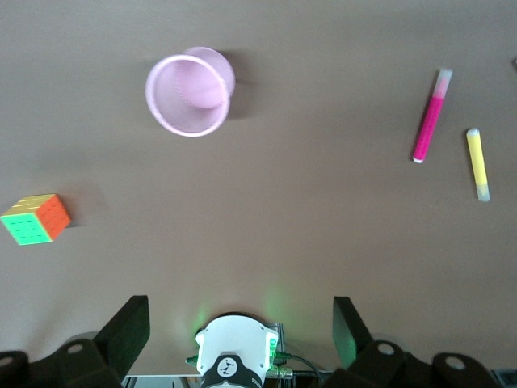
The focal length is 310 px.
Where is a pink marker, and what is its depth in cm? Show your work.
Pixel: (444, 77)
Opposite edges: (417, 162), (447, 69)
Size in the image = √((447 - 417)² + (162 - 69)²) = 98 px
True size ≈ 13.2 cm
Distance from the camera = focal length × true size / size in the image = 310 × 13.2 / 98 = 41.8 cm
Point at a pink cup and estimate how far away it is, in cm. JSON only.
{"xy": [191, 84], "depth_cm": 42.4}
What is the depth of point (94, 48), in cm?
41.4
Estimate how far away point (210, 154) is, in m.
0.490
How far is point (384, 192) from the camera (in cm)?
51.7
